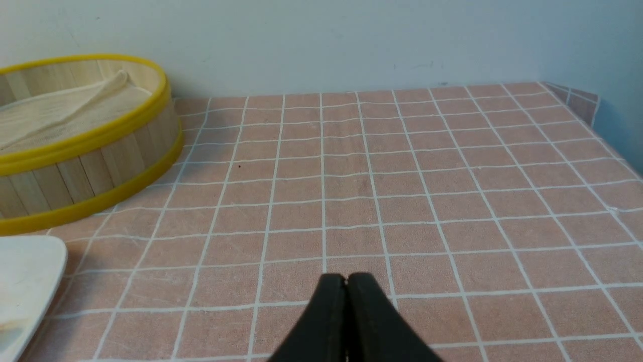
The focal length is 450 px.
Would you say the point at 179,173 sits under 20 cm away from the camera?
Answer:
No.
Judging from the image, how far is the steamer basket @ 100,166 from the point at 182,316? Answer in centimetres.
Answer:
17.0
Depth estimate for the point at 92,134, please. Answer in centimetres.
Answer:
38.8
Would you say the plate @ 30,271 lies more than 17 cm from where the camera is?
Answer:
Yes.
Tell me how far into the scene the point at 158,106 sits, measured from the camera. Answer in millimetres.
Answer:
448
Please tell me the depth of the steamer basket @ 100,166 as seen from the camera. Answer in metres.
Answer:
0.402
